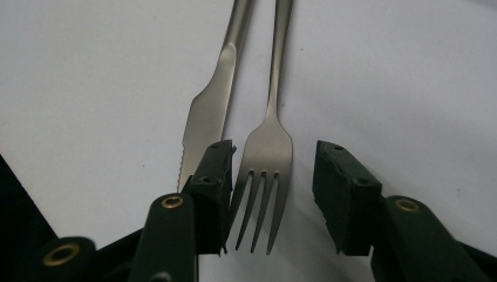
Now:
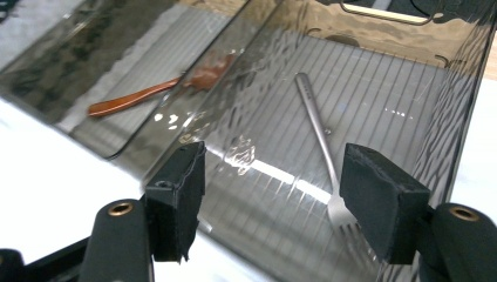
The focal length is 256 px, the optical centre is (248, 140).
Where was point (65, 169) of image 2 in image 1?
out of view
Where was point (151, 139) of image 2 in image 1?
out of view
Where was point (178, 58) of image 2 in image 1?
out of view
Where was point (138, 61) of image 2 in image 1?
out of view
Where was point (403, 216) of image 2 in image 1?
on the gripper
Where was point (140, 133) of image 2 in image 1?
out of view
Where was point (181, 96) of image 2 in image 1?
out of view
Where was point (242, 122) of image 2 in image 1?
out of view
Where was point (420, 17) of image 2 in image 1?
out of view
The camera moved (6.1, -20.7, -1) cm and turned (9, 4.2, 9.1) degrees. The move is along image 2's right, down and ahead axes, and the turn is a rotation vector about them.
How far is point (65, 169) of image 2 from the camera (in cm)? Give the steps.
In image 1: out of view, so can't triangulate
Depth ≈ 26.7 cm
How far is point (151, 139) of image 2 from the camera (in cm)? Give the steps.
In image 1: out of view, so can't triangulate
Depth ≈ 18.9 cm
